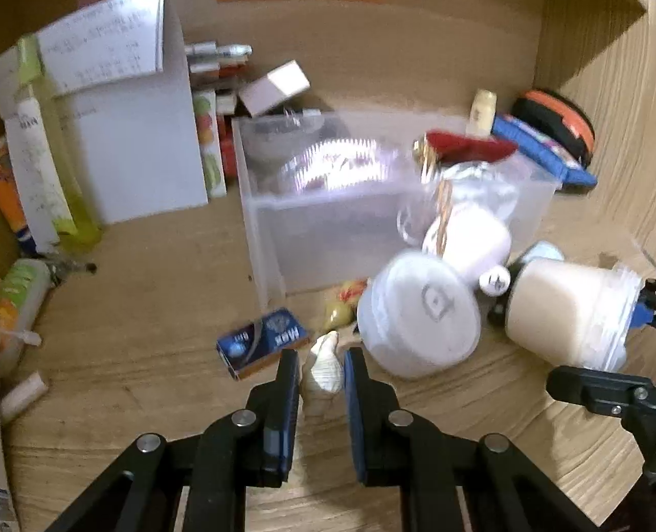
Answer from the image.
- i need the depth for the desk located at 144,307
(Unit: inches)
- Around 7.6 in.
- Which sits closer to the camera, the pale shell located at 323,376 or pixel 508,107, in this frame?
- Going with the pale shell located at 323,376.
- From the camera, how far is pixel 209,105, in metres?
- Roughly 0.251 m from the viewpoint.
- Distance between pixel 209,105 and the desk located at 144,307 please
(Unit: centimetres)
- Roughly 18.8 cm.
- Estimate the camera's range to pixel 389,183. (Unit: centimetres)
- Close to 16.9 cm.
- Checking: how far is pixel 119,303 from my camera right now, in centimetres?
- Depth: 19.4 cm.
